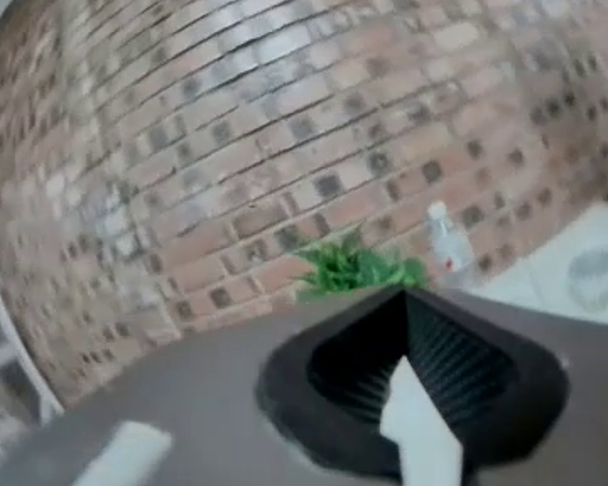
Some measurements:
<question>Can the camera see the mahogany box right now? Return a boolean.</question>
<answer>False</answer>
